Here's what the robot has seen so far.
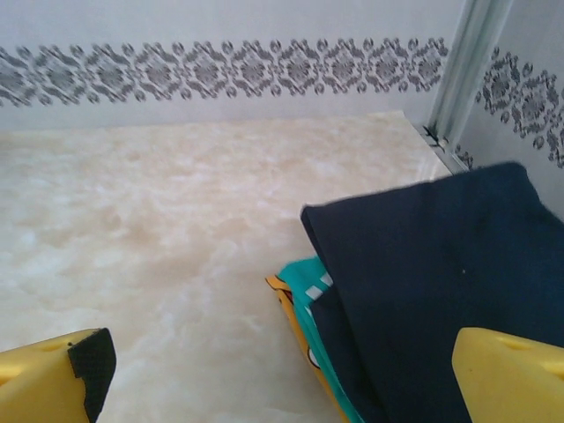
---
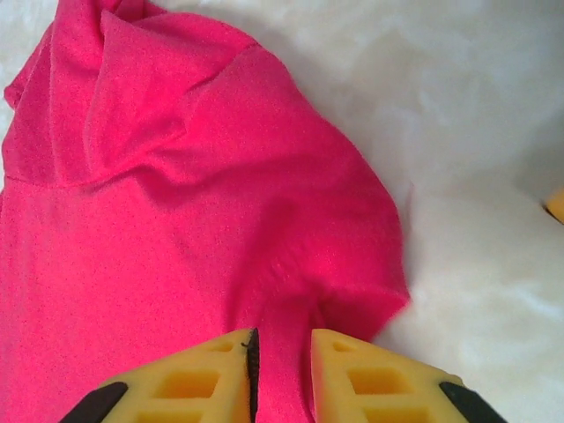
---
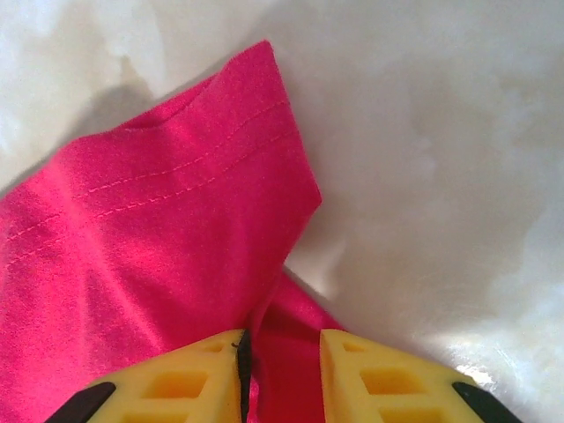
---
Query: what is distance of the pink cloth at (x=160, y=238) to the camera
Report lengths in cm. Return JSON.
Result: {"result_cm": 9.4}
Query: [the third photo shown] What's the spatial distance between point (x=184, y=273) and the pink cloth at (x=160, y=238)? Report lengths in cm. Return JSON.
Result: {"result_cm": 1.1}
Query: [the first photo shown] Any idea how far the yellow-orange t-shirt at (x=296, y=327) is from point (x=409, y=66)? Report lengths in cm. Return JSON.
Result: {"result_cm": 39.9}
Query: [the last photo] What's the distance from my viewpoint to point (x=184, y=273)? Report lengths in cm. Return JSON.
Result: {"result_cm": 9.5}
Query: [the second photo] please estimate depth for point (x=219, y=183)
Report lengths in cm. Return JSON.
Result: {"result_cm": 16.4}
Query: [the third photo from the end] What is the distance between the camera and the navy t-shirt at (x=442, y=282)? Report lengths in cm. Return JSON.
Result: {"result_cm": 19.6}
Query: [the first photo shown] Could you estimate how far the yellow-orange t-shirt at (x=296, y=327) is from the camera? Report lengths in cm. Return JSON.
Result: {"result_cm": 23.0}
